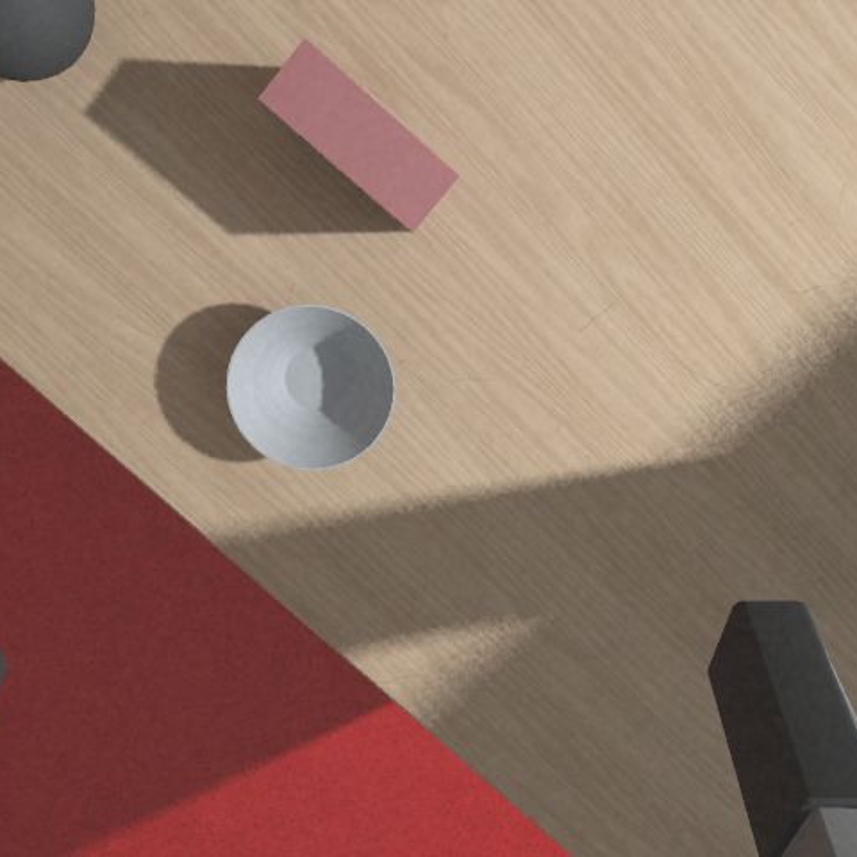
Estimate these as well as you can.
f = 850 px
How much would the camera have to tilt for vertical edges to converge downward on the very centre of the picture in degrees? 13
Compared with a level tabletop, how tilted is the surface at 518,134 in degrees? 0
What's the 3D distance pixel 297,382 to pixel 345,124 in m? 0.141
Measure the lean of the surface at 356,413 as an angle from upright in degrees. 39
